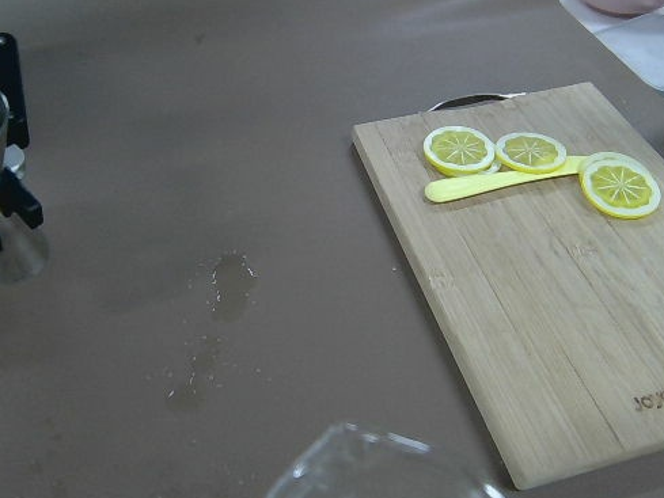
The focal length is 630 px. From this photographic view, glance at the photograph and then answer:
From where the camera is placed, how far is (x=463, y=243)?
46.9cm

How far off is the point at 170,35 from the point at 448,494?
1.833 ft

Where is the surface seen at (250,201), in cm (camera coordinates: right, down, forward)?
(-6.8, -4.0, 52.2)

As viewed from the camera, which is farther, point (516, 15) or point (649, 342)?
point (516, 15)

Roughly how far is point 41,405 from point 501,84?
0.50 meters

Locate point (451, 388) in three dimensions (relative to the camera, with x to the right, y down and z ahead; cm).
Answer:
(7.7, 9.0, 41.0)

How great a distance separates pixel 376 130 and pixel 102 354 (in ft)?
0.96

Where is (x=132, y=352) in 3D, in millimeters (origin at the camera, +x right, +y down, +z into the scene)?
(-136, 71, 428)

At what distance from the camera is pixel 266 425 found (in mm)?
394

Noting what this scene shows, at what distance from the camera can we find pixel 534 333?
41.8 cm

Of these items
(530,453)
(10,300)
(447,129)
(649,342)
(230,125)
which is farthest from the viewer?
(230,125)

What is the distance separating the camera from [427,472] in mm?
370

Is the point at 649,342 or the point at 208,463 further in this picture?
the point at 649,342

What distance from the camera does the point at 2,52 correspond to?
1.169 feet

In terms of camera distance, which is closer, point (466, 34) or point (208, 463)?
point (208, 463)

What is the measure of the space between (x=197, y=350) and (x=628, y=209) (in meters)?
0.34

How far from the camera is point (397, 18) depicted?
28.03 inches

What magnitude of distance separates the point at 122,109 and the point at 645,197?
47.0cm

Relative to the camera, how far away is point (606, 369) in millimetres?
401

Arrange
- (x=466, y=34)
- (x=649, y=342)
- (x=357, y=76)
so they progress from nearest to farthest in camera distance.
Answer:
(x=649, y=342) → (x=357, y=76) → (x=466, y=34)

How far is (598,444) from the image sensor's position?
0.37 metres

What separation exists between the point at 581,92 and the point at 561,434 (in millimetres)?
348

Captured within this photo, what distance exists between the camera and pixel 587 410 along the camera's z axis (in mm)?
382
